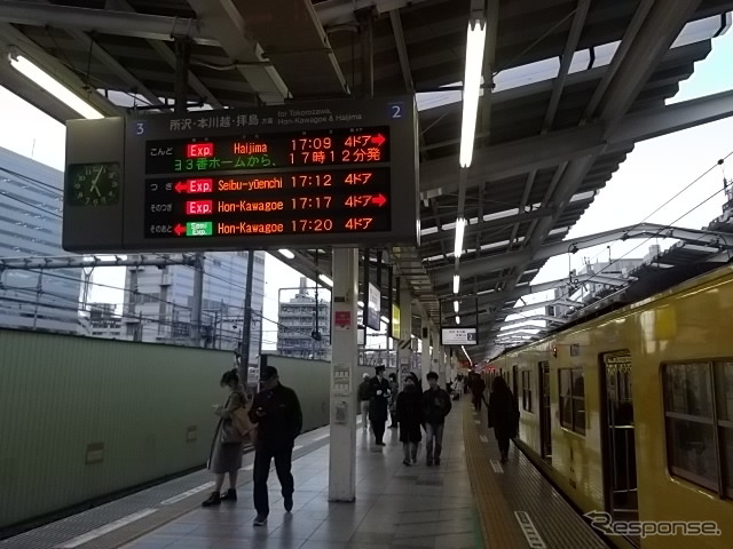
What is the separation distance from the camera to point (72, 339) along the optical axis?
708 centimetres

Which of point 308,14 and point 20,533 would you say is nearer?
point 308,14

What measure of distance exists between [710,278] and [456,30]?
15.0 ft

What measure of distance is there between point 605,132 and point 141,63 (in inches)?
262

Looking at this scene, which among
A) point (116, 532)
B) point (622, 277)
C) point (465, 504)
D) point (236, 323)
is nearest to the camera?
point (116, 532)

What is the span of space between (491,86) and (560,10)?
3.54 ft

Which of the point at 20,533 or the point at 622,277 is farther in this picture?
the point at 622,277

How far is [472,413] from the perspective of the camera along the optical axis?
76.6 feet

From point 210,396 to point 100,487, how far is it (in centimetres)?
308

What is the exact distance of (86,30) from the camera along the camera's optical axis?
225 inches

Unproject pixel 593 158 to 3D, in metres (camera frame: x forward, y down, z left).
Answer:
(10.37, -1.93, -3.77)

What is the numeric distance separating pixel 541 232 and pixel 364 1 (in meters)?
11.9

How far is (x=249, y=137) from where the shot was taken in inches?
213

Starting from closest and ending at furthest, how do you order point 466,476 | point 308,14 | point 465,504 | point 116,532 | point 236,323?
point 308,14 < point 116,532 < point 465,504 < point 466,476 < point 236,323

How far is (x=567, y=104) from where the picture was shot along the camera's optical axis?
9.45 m

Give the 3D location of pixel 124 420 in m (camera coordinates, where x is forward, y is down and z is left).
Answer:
(8.02, 1.87, 3.11)

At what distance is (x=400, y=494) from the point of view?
306 inches

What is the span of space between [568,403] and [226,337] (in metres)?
12.8

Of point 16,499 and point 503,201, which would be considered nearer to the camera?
point 16,499

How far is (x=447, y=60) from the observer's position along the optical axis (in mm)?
7406

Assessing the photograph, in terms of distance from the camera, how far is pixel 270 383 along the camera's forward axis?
6.58 meters

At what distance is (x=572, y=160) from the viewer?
10703 millimetres

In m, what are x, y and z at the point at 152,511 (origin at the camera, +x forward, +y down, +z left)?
(6.79, 2.58, 2.32)
